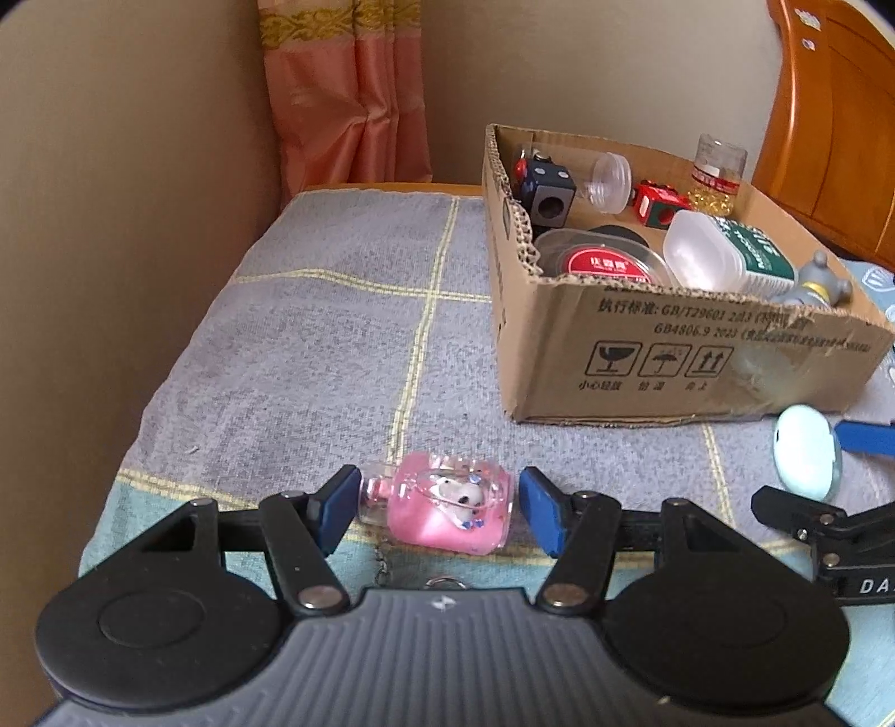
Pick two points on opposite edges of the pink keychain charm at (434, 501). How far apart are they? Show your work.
Real size ≈ 3.0 cm
Edge pixels: (429, 546), (440, 454)
Size in pixels = √((440 - 429)² + (546 - 454)²) = 93 px
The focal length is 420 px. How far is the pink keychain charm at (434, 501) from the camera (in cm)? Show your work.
Distance = focal length · real size / size in pixels = 420 · 3.0 / 93 = 13.5 cm
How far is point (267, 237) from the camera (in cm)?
28.8
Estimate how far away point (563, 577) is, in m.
0.065
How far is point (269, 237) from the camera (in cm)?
28.8
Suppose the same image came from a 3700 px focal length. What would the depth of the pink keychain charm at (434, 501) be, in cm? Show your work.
Distance = focal length · real size / size in pixels = 3700 · 3.0 / 93 = 119.4 cm
